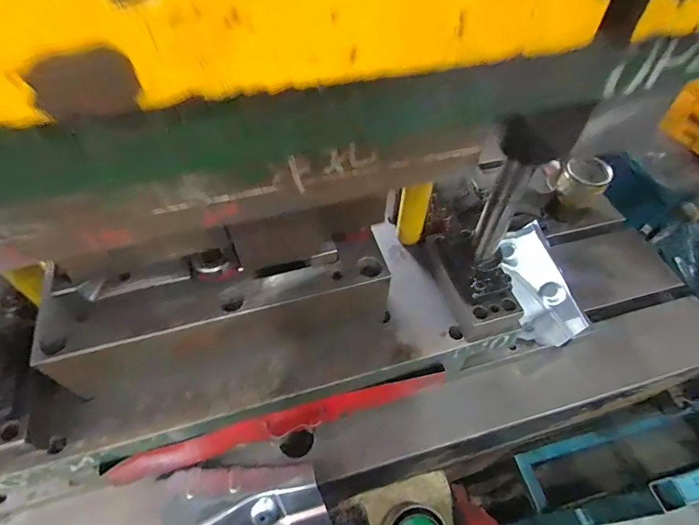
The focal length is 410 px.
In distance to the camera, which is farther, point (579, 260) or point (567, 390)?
point (579, 260)

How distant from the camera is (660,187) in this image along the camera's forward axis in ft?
5.18

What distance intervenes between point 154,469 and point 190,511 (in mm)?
73

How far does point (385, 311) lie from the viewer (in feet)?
1.83

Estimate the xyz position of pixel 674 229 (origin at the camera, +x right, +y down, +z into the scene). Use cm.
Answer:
(125.9, -12.7, 160.2)

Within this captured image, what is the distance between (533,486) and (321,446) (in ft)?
2.14

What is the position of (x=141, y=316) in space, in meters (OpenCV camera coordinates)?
(-0.223, 0.058, 0.442)

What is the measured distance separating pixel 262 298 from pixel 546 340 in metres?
0.44

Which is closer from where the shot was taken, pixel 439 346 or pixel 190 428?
pixel 190 428

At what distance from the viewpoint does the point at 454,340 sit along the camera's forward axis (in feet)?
1.78

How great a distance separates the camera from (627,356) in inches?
28.77

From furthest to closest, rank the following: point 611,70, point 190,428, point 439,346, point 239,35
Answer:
point 439,346 > point 190,428 > point 611,70 > point 239,35

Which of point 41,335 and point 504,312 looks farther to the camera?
point 504,312

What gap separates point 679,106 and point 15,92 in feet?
7.29

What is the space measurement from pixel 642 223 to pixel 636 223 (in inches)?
0.84

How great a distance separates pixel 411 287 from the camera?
58.8 centimetres

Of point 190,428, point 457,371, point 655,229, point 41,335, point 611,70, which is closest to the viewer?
point 611,70

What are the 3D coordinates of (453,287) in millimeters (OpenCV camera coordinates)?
(137, 32, 545)

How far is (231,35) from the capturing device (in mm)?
155

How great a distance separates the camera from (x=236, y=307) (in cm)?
45.6

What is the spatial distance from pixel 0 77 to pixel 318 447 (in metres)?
0.55

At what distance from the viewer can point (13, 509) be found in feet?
1.72

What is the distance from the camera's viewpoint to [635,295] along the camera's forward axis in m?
0.75
